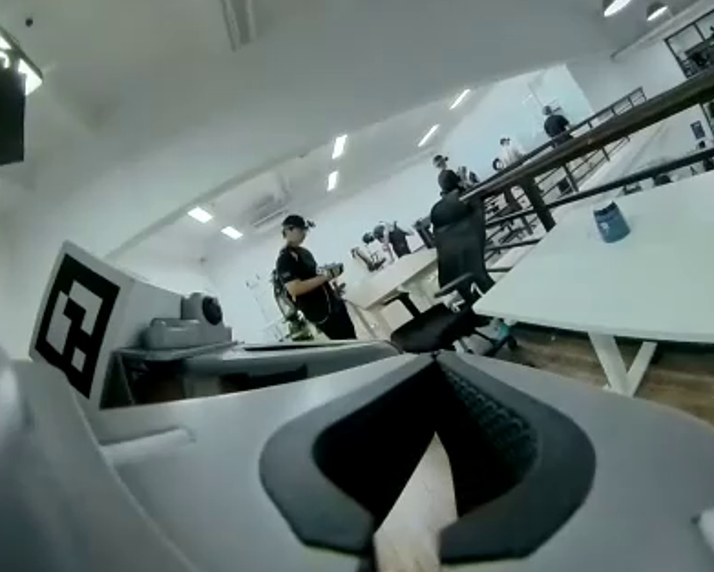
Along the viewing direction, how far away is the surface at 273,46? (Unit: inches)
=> 85in
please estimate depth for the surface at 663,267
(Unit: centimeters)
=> 31cm
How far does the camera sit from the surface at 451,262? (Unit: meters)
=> 1.71m
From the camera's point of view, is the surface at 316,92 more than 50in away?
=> Yes
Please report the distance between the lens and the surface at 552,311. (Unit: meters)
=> 0.49m
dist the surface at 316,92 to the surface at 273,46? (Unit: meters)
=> 0.66m
